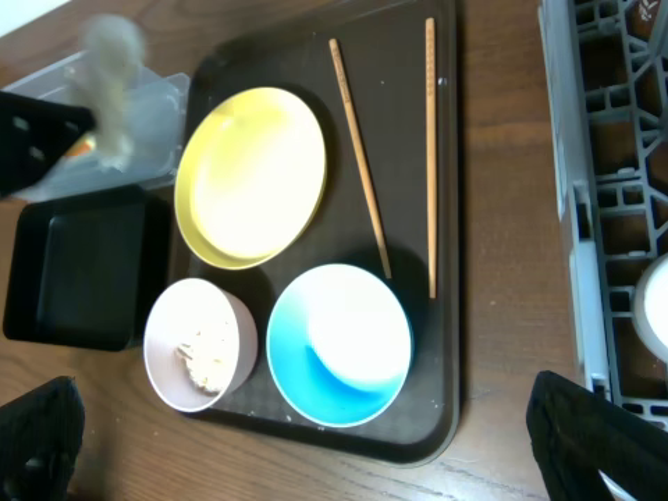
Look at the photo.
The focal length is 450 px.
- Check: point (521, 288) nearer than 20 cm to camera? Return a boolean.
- false
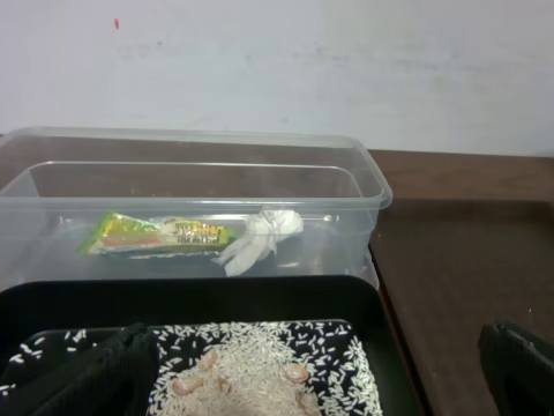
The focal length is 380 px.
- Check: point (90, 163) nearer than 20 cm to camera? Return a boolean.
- false
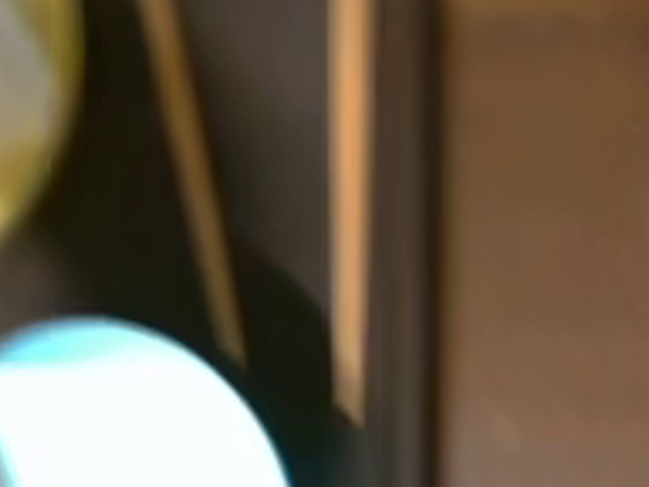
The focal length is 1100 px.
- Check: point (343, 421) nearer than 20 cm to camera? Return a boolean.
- false
